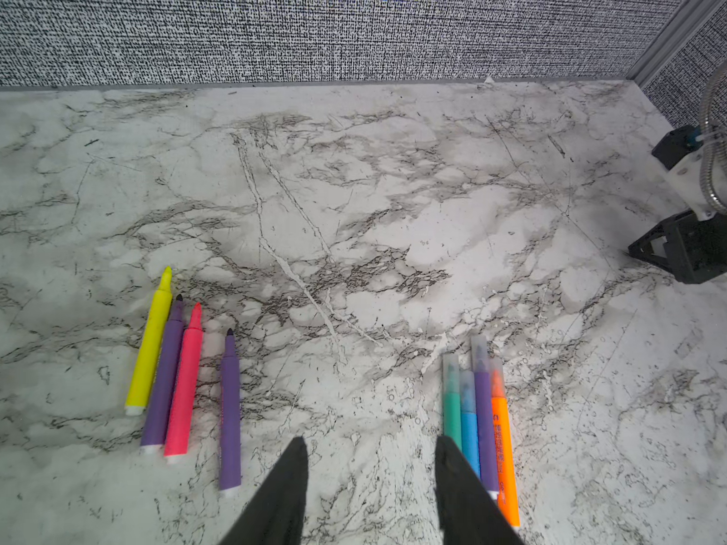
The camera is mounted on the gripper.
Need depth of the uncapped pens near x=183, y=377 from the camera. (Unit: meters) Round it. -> That's 0.25 m.
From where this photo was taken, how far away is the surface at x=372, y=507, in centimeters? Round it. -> Maybe 24 cm.
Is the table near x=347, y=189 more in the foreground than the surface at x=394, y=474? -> Nope
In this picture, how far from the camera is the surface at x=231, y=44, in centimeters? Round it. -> It's about 43 cm away.
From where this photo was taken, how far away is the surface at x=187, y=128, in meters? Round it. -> It's about 0.38 m away.
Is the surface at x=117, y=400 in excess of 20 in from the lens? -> Nope
